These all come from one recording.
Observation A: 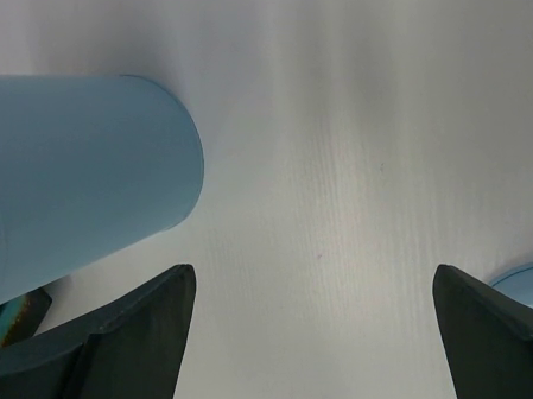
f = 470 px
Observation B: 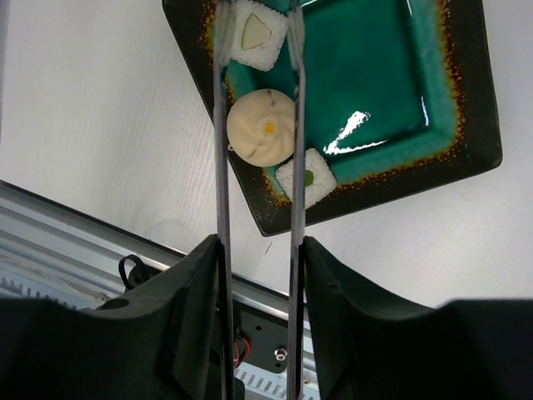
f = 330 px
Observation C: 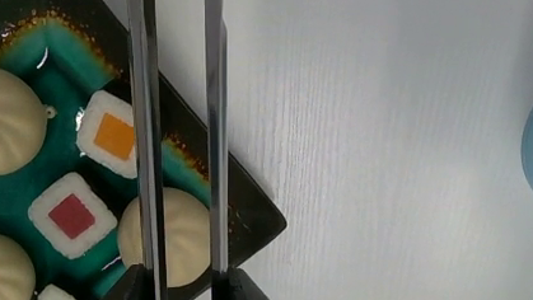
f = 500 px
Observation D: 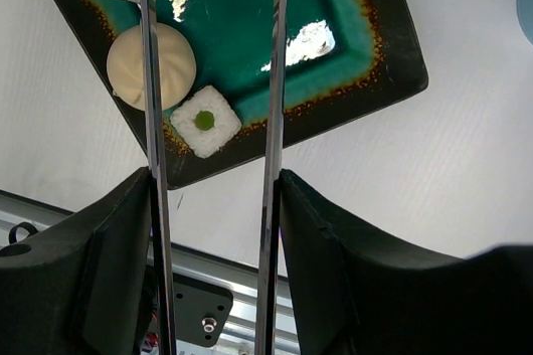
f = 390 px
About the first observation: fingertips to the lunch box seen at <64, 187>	5 inches
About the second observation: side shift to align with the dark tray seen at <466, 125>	6 inches right
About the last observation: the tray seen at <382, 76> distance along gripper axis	5 inches
